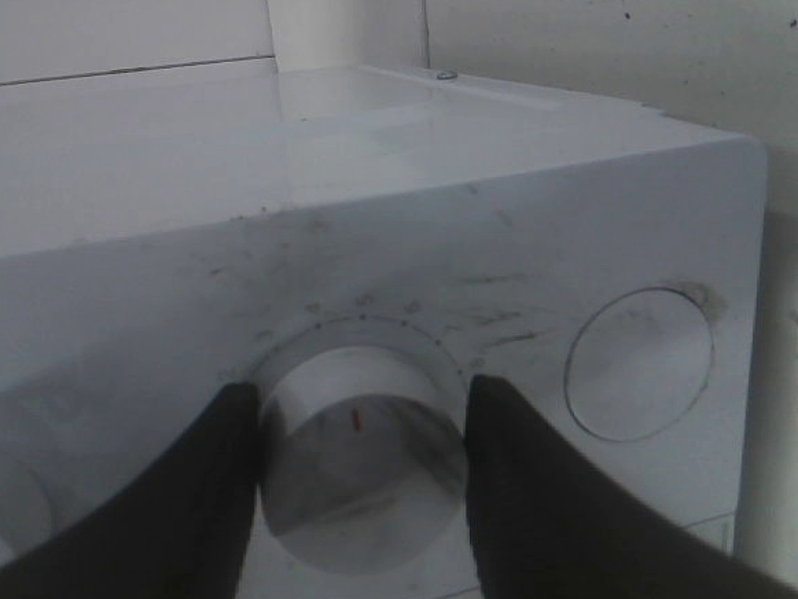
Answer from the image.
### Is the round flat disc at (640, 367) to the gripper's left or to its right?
right

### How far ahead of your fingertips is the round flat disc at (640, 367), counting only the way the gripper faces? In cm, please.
2.5

